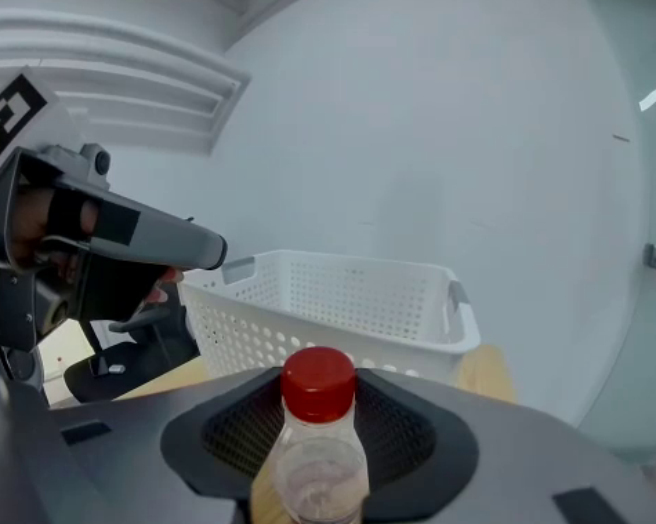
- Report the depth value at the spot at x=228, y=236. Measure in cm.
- 142.1cm
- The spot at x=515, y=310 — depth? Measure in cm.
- 63.0cm
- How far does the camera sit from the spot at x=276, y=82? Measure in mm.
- 985mm
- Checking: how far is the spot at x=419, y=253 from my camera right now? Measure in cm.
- 79.4cm
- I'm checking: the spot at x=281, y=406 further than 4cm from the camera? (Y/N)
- Y
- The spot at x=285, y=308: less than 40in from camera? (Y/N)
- Y
